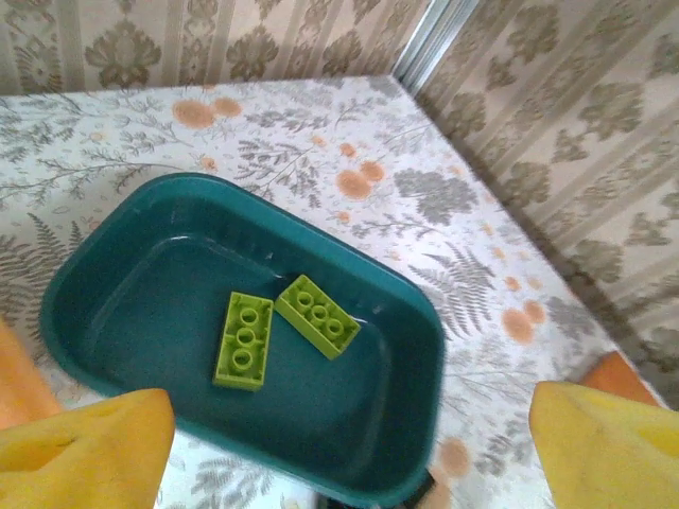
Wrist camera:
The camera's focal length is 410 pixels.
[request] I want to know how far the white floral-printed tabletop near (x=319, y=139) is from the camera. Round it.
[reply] 48 cm.
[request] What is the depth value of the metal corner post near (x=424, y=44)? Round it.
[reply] 62 cm.
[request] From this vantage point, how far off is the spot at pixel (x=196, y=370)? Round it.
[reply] 29 cm.
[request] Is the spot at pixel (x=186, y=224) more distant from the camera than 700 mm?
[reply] No.
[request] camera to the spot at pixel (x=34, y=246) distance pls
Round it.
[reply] 29 cm.
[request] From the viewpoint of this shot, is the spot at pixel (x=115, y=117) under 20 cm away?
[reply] No.
